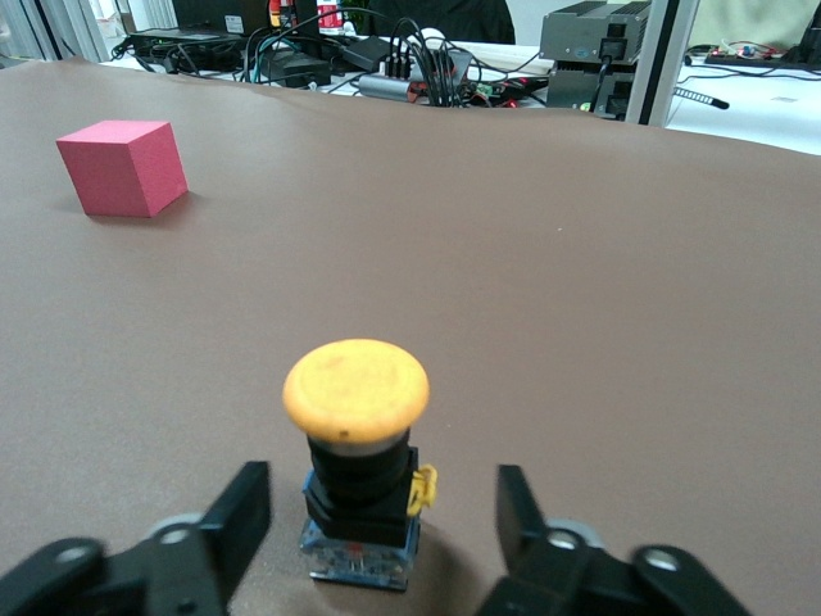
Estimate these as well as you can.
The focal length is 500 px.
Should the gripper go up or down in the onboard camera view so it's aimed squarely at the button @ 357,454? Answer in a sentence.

In my own camera frame, to point at the button @ 357,454 I have to go up.

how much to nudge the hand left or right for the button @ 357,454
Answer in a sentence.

Compared with the fingertips, the button @ 357,454 sits off to the side by 0.004 m left.

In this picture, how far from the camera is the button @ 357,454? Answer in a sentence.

The range from the camera to the button @ 357,454 is 0.122 m.

